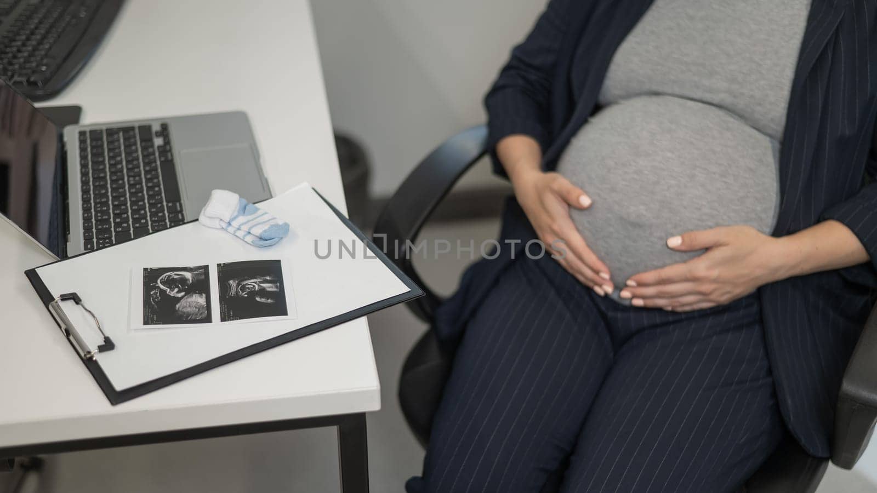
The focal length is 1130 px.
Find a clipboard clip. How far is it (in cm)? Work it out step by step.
Pixel: (73, 330)
Endpoints: (55, 298), (98, 351)
Apparent span = √((98 - 55)² + (351 - 298)²) = 68 px
Physical span ≈ 5.6 cm
Distance = focal length × physical span / apparent span = 1130 × 5.6 / 68 = 93.1 cm
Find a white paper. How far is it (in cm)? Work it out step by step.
Pixel: (208, 249)
Endpoints: (47, 328), (379, 259)
Apparent span = √((379 - 47)² + (328 - 259)²) = 339 px
Physical span ≈ 29.6 cm
Distance = focal length × physical span / apparent span = 1130 × 29.6 / 339 = 98.7 cm
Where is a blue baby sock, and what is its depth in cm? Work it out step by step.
Pixel: (242, 219)
Endpoints: (206, 204), (284, 236)
Apparent span = √((284 - 206)² + (236 - 204)²) = 84 px
Physical span ≈ 7.7 cm
Distance = focal length × physical span / apparent span = 1130 × 7.7 / 84 = 103.6 cm
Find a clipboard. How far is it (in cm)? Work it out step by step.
Pixel: (119, 341)
Endpoints: (63, 331), (397, 268)
Apparent span = √((397 - 63)² + (331 - 268)²) = 340 px
Physical span ≈ 28.1 cm
Distance = focal length × physical span / apparent span = 1130 × 28.1 / 340 = 93.4 cm
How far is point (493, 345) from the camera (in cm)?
119.0
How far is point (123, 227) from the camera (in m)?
1.047
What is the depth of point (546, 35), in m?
1.369
